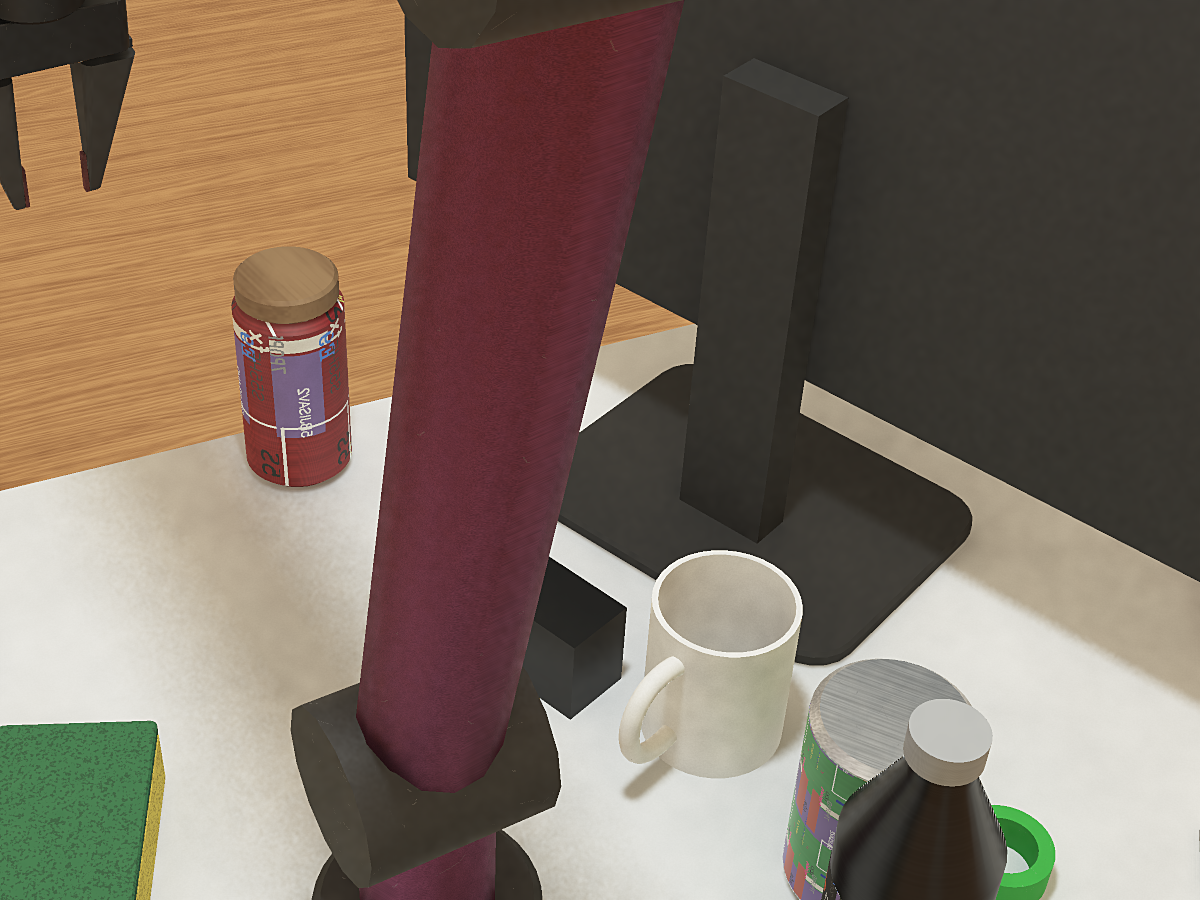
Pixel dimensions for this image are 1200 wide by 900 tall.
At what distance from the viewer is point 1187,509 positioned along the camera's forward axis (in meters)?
0.84

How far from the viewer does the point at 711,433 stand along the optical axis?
3.231 feet

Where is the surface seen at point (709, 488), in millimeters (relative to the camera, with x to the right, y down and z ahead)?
(61, 22, 1008)

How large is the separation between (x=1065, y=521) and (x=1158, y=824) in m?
0.22

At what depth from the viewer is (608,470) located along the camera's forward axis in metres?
1.05

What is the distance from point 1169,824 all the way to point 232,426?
1.40m

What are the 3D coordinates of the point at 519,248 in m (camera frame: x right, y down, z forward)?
(-0.021, -0.052, 0.460)

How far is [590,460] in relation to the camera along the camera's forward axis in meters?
1.05

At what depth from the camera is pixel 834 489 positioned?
1043 mm

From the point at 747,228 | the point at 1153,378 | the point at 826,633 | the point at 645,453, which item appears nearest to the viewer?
the point at 1153,378

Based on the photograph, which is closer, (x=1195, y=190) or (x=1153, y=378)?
(x=1195, y=190)

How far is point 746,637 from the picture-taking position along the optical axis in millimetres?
915

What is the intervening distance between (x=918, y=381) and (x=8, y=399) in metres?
1.46

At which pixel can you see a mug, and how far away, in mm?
(708, 688), 846 mm

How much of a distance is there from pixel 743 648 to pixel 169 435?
1271 mm

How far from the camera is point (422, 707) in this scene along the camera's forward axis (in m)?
0.64

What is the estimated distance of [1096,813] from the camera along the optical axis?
34.71 inches

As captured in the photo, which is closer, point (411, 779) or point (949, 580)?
point (411, 779)
